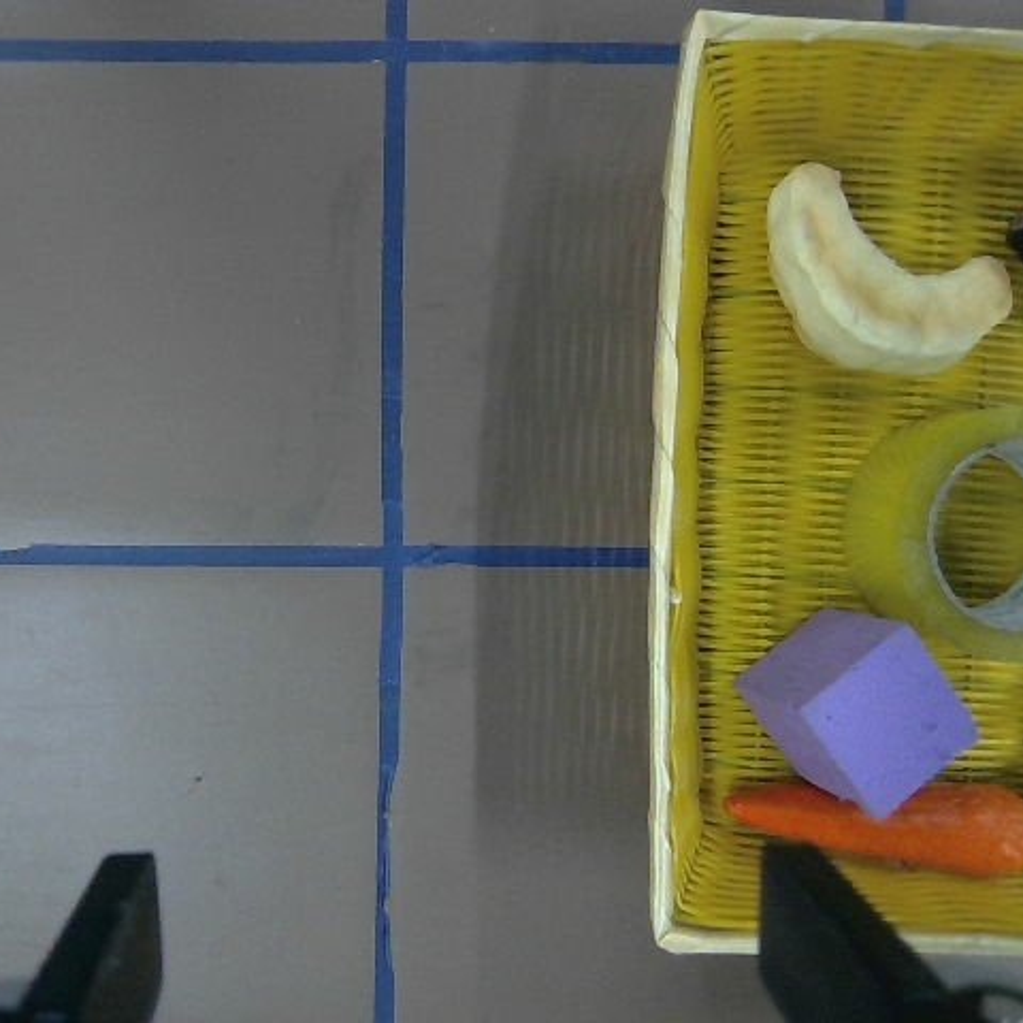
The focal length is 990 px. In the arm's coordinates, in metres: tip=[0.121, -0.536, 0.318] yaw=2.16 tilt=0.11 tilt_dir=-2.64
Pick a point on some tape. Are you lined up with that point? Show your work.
Tape: at (898, 495)
Where the gripper would land: (405, 640)
Error right in the picture ≈ 0.212 m
Error up in the picture ≈ 0.065 m
Picture right, in the arm's axes = (cos(yaw), sin(yaw)) = (cos(2.16), sin(2.16)) = (-0.556, 0.831)
Picture up, in the arm's axes = (-sin(yaw), cos(yaw)) = (-0.831, -0.556)
Move = error right × picture right + error up × picture up = 0.212 × (-0.556, 0.831) + 0.065 × (-0.831, -0.556) = (-0.172, 0.140) m
Goal = tip + move = (0.121, -0.536) + (-0.172, 0.140) = (-0.051, -0.396) m
Distance to move = √((-0.172)² + 0.140²) = 0.222 m
Lined up (within 0.02 m)? 0.222 ≥ 0.02, so no
